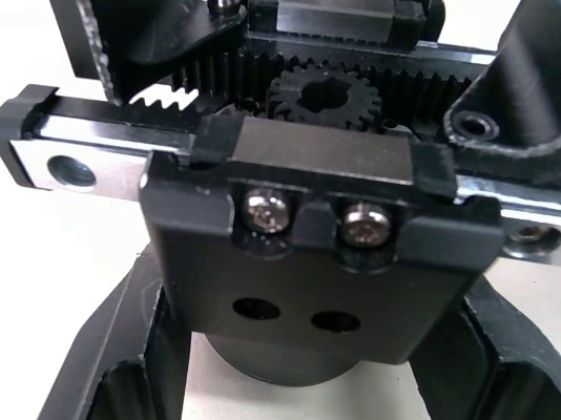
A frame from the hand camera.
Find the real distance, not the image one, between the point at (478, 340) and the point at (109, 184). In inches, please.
Close to 2.4 inches.
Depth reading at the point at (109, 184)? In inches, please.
Its depth is about 2.5 inches.
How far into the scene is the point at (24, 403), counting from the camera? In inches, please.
3.5 inches, roughly.
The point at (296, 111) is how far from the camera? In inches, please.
About 2.4 inches.
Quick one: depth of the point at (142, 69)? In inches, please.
It's roughly 2.4 inches from the lens.
